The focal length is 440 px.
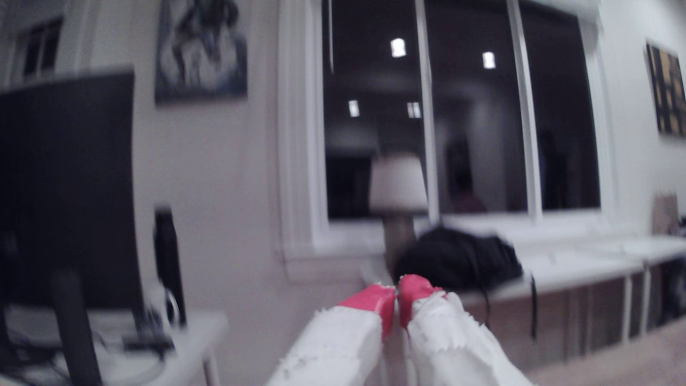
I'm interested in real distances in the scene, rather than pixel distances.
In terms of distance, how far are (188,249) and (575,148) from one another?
6.823ft

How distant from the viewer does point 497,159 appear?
7.032 ft

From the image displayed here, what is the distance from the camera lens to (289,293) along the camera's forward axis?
1939 millimetres

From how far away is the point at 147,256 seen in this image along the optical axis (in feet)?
6.002

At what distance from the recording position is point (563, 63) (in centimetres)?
217.3

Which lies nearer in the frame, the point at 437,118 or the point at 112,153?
the point at 112,153

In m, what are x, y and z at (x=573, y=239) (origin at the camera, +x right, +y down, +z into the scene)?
(1.175, 0.206, 2.164)

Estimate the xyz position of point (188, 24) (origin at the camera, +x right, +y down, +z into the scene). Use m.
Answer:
(-0.818, -0.850, 1.799)

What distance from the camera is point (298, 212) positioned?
194.6 cm

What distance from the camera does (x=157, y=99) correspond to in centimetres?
180.4

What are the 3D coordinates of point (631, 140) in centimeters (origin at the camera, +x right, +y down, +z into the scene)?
(168.0, -38.3, 220.5)

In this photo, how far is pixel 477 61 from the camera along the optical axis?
2.108 metres

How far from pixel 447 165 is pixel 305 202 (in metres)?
0.703

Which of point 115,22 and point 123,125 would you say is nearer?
point 123,125

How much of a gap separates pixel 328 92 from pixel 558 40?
1.387 m

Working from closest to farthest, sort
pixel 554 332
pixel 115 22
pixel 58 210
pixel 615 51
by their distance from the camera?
pixel 58 210
pixel 115 22
pixel 554 332
pixel 615 51

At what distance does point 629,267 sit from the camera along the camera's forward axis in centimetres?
154.0

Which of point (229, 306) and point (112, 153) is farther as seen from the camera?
point (229, 306)

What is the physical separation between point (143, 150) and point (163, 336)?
4.307 ft

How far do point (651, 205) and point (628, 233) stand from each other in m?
0.295

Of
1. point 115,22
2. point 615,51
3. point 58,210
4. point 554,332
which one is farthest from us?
point 615,51

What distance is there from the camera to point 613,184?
2191 mm

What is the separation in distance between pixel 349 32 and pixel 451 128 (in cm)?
68.5
